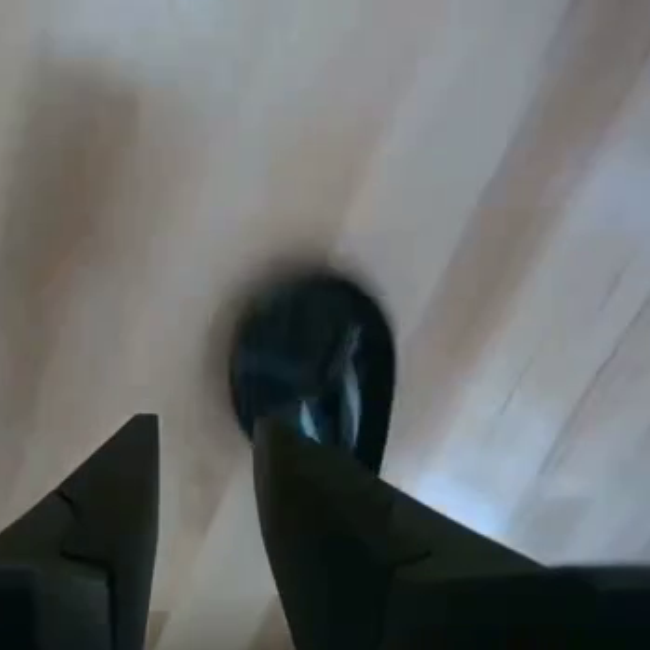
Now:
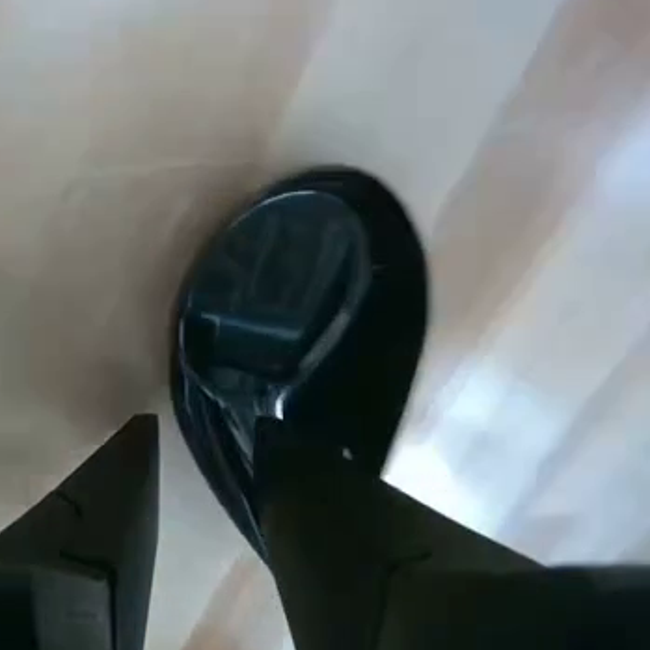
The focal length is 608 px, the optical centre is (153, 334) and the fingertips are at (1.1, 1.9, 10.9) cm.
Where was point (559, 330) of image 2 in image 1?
[550, 334]
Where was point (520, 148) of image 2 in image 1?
[504, 201]
